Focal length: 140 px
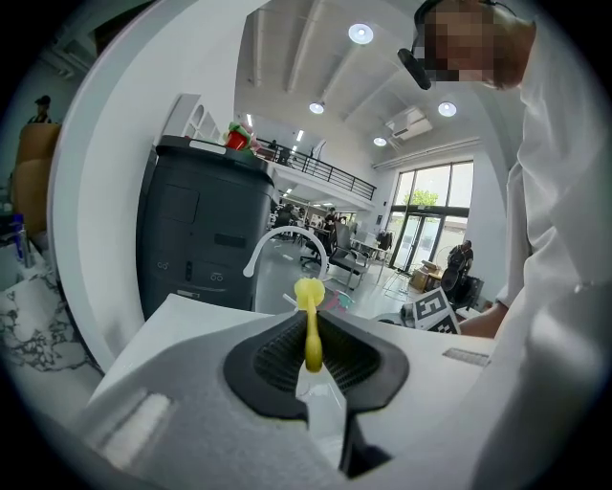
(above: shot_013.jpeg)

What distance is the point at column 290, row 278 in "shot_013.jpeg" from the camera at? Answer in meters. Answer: 2.09
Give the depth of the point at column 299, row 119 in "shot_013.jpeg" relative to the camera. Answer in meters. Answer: 4.54
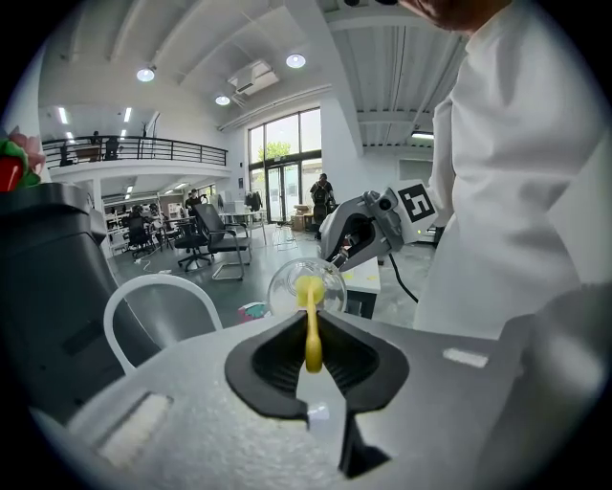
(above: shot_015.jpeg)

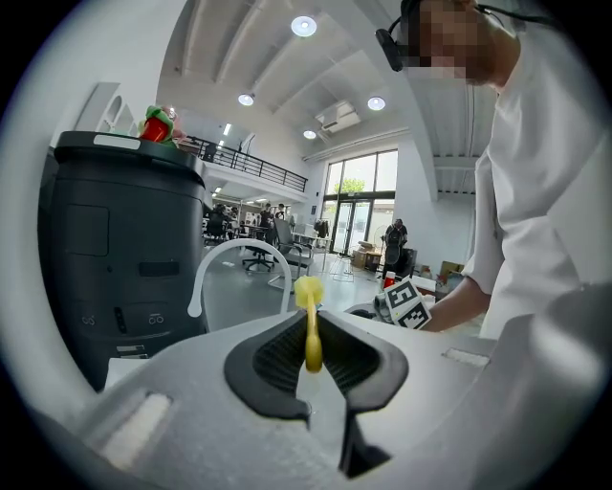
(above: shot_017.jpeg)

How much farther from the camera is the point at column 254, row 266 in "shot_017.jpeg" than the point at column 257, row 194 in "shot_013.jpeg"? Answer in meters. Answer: 2.15
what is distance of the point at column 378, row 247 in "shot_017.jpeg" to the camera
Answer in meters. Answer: 4.46
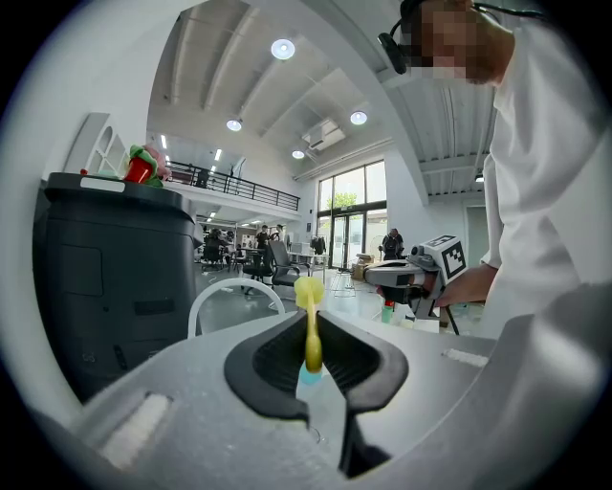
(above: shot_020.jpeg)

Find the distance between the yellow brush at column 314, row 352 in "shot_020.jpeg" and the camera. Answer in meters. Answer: 0.08
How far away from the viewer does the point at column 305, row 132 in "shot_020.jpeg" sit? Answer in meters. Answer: 4.74
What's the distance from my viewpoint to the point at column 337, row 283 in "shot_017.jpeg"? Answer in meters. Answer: 2.65
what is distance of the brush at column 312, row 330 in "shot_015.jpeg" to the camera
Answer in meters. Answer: 0.10
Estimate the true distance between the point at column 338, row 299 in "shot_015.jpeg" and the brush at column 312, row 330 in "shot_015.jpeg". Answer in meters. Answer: 0.05
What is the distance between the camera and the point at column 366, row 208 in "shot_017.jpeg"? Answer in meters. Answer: 4.97
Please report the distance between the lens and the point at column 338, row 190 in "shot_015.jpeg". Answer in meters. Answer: 4.05
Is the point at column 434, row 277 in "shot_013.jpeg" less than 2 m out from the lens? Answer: Nope
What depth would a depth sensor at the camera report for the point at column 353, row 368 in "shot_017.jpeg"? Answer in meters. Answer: 0.06
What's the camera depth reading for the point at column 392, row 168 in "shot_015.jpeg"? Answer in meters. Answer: 3.48
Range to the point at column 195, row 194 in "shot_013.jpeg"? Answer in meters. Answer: 0.43
